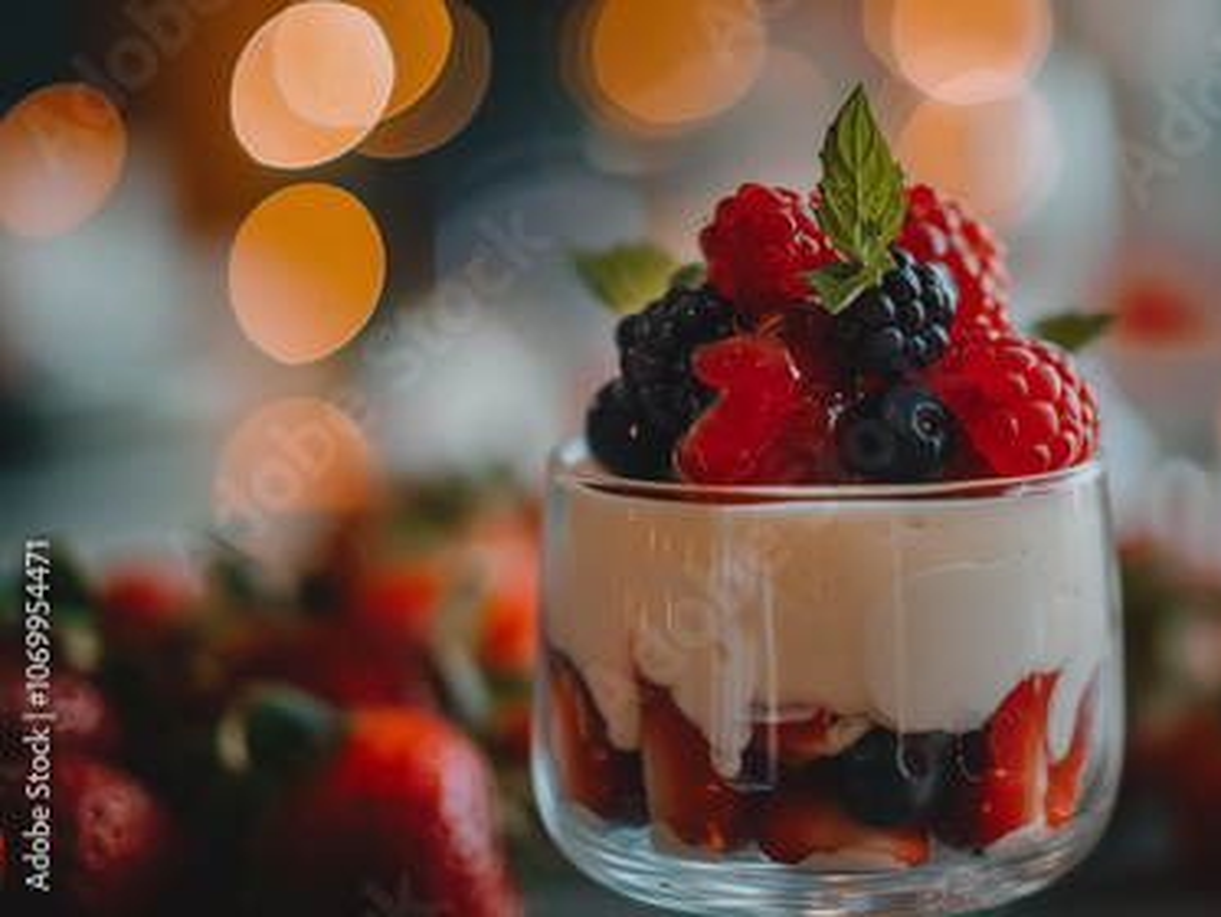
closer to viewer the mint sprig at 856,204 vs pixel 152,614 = the mint sprig at 856,204
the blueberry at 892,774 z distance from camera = 27.4 centimetres
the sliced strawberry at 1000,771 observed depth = 28.1 centimetres
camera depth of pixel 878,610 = 27.4 centimetres
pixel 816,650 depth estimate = 27.4 centimetres
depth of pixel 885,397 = 27.6 centimetres
